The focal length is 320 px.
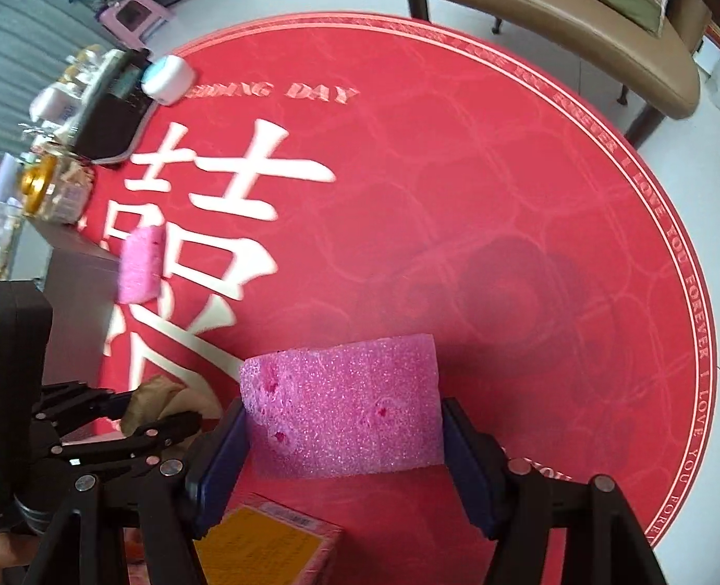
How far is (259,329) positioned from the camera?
22.3cm

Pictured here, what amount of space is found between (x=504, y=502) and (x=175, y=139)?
0.398 m

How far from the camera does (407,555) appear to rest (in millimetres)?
171

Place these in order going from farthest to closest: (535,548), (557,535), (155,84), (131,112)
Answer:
1. (131,112)
2. (155,84)
3. (557,535)
4. (535,548)

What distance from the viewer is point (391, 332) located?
200 millimetres

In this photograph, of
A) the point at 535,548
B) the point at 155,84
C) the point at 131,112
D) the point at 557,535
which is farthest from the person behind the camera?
the point at 131,112

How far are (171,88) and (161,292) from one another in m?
0.250

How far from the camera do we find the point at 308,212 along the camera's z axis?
0.227 meters

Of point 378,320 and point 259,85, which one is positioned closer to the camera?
point 378,320

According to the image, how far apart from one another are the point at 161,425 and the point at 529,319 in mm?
226

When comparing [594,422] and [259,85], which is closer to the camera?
[594,422]

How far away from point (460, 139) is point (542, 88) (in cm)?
10.1

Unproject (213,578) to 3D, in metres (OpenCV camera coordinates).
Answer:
(-0.074, 0.145, 0.101)

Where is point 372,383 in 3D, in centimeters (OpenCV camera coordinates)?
(0.4, 2.9, 10.1)

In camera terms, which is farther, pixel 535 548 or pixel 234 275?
pixel 234 275

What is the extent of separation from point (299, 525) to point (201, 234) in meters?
0.245

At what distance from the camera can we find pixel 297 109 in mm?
247

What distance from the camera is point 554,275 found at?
0.179 meters

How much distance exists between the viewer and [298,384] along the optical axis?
0.103 metres

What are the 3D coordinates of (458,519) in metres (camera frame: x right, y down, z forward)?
(0.069, 0.149, 0.169)

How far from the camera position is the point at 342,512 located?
18.8cm

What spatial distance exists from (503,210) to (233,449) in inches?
7.89

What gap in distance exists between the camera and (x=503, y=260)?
0.620 feet
